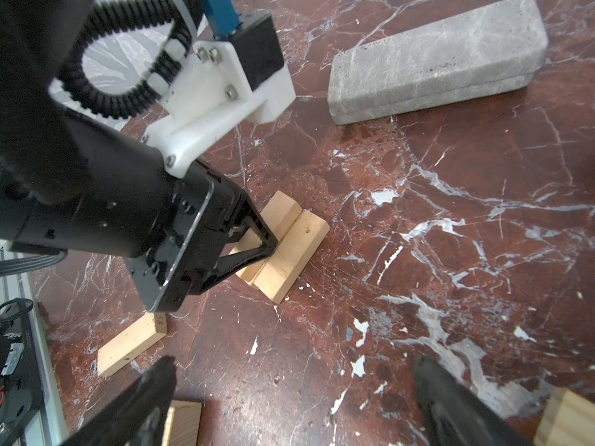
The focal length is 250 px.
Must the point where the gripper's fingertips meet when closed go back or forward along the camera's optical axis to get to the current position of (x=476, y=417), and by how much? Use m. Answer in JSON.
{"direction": "back", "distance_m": 0.029}

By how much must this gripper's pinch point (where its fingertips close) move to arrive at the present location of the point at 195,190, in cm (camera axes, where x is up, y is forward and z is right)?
(6.5, 2.0, -4.3)

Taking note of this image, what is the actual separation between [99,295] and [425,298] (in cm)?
36.6

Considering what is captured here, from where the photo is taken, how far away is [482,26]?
0.205 metres

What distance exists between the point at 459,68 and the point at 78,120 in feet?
0.805

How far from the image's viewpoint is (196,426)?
19.1 cm

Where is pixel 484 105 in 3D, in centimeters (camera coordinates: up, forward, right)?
(9.2, 21.3, 15.5)

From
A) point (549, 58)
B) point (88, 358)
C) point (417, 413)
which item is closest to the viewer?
point (417, 413)

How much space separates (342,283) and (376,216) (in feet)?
0.193

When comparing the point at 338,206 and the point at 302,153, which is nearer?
the point at 338,206

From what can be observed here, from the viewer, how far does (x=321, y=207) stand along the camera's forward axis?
0.235 meters

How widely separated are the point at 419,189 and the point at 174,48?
18.6 cm

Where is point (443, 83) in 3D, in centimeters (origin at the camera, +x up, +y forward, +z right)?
(10.6, 20.7, 11.7)

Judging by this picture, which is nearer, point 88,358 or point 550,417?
point 550,417

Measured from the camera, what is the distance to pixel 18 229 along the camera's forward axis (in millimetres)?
89

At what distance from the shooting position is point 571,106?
18.6 cm

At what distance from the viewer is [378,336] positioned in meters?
0.173

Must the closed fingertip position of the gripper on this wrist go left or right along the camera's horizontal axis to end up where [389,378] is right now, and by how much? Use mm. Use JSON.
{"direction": "right", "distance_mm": 61}

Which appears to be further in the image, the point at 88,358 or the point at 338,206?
the point at 88,358

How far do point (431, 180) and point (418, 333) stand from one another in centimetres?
11.1

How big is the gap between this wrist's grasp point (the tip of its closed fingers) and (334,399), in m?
0.098

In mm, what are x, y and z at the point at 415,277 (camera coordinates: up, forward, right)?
(-36, 179, 83)

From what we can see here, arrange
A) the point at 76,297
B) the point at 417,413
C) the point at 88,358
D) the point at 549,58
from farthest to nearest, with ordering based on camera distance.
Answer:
the point at 76,297, the point at 88,358, the point at 549,58, the point at 417,413

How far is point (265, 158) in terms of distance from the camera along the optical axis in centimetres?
29.5

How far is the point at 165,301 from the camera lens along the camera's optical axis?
11.4 centimetres

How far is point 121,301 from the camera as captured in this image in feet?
0.951

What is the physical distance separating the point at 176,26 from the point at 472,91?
220 millimetres
